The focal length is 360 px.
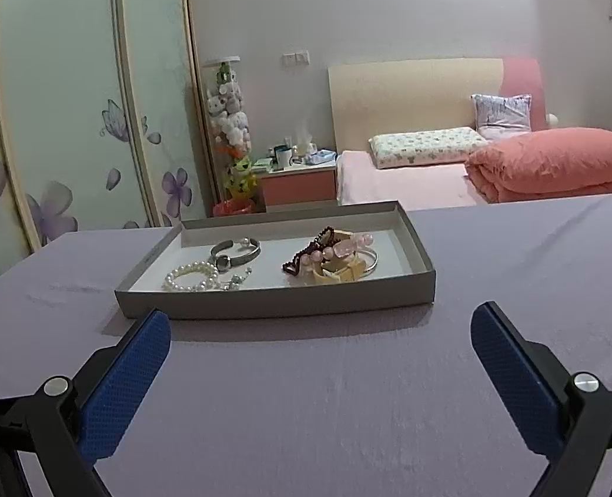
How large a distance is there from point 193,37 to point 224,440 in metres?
2.502

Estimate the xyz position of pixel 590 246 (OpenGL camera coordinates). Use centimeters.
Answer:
(35.1, -1.0, -35.0)

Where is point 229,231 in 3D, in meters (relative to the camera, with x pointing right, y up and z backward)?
(-0.111, 0.023, -0.522)

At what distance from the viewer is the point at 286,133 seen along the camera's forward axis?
90.46 inches

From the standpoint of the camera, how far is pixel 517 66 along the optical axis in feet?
6.189

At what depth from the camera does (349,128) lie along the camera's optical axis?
218.5cm

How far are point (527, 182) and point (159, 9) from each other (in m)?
2.054

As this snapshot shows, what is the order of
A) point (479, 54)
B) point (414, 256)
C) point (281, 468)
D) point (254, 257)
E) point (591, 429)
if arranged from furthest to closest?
point (479, 54)
point (254, 257)
point (414, 256)
point (281, 468)
point (591, 429)

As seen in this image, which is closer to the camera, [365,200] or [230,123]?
[365,200]

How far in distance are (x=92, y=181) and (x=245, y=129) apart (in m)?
1.147

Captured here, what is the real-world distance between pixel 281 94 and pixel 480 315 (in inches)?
91.92

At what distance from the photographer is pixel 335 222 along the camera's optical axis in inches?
19.90

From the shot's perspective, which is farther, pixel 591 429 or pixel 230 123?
pixel 230 123

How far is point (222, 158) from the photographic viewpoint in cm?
227.3

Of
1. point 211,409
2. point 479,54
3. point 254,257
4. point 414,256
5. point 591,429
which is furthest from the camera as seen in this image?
point 479,54

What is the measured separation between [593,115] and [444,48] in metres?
1.335

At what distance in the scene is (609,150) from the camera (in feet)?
3.187

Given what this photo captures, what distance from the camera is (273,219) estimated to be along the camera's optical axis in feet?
1.696

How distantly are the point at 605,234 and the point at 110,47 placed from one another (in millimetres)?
1802

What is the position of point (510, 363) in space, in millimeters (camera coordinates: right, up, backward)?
(52, -31, -80)

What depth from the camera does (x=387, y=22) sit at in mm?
1929

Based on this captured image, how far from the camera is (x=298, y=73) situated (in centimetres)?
213.0

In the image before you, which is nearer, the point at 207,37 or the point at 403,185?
the point at 403,185
